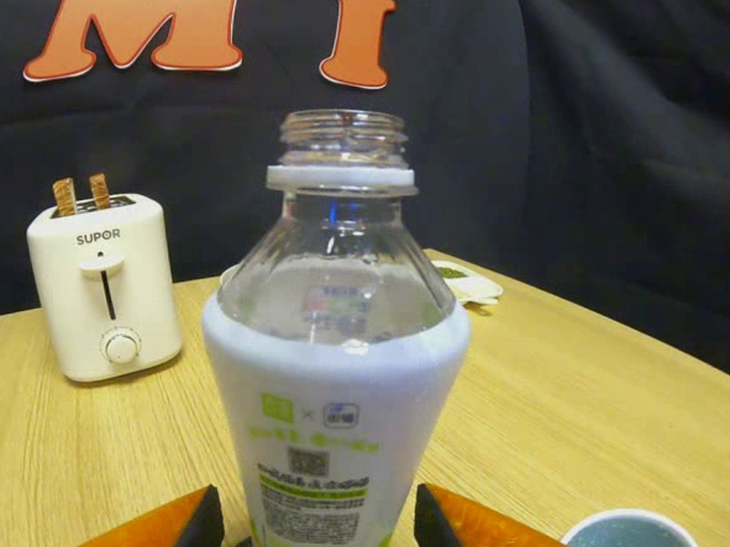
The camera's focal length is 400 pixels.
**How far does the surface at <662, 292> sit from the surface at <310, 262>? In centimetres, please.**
roughly 96cm

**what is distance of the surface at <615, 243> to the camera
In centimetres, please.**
roughly 83cm

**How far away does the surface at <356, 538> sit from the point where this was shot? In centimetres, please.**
roughly 9cm

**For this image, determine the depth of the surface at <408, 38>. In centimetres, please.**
roughly 74cm

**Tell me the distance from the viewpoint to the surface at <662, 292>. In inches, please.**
roughly 29in

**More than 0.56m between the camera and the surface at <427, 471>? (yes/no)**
no

